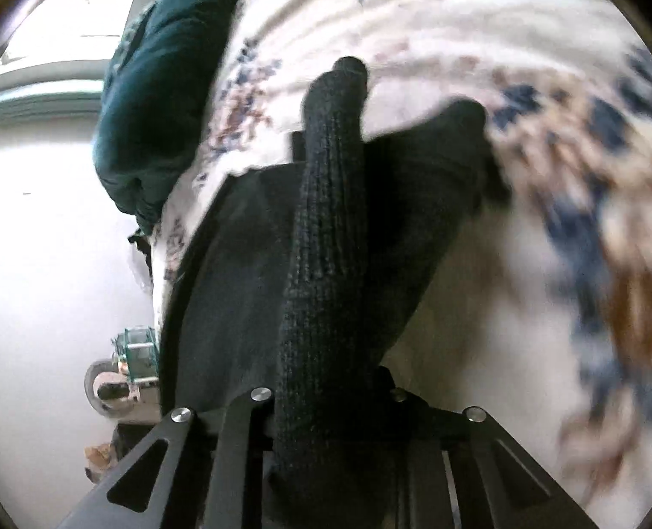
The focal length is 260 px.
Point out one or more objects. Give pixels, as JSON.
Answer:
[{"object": "floral bedspread", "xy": [542, 225]}]

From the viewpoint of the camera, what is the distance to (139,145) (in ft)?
1.124

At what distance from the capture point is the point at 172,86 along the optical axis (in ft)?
1.166

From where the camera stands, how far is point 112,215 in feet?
5.219

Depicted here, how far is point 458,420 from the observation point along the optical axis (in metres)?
0.064

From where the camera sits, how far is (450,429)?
61 mm

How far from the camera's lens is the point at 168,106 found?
36.7 centimetres

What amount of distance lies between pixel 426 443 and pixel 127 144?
0.529 meters

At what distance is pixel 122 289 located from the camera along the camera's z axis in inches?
63.21

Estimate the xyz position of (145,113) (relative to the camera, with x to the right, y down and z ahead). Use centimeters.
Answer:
(-32.5, -27.7, 32.9)

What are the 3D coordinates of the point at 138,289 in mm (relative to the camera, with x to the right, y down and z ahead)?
(-1505, 181, 1707)

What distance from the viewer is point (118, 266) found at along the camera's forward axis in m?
1.605
